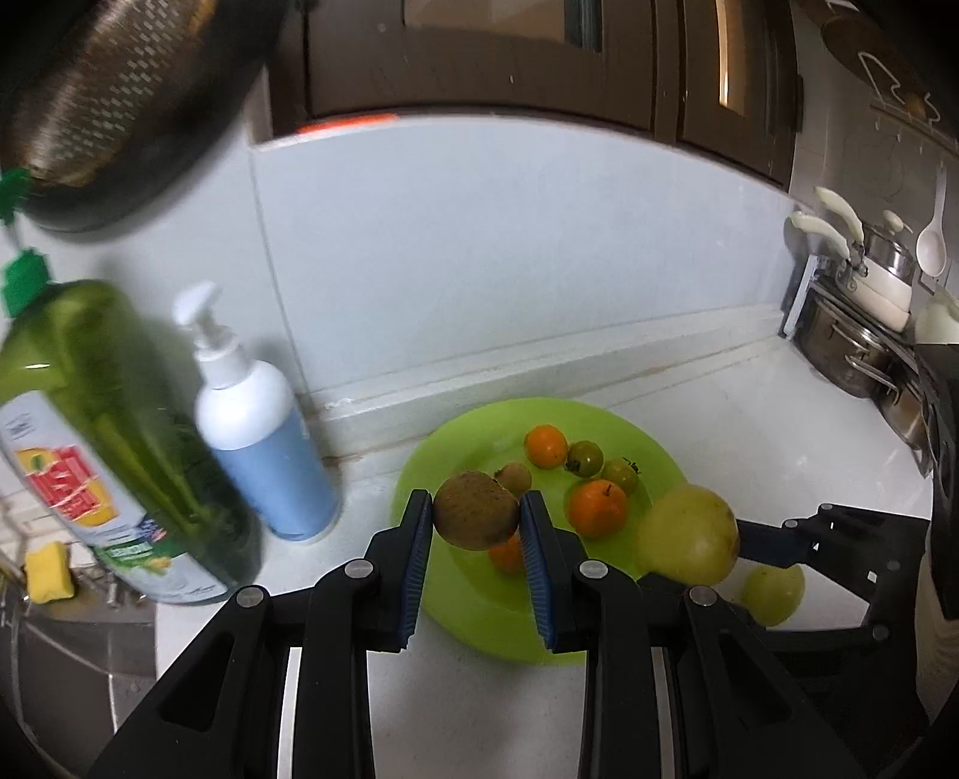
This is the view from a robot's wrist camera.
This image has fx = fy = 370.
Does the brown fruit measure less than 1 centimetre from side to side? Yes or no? no
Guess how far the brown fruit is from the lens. about 11.0 centimetres
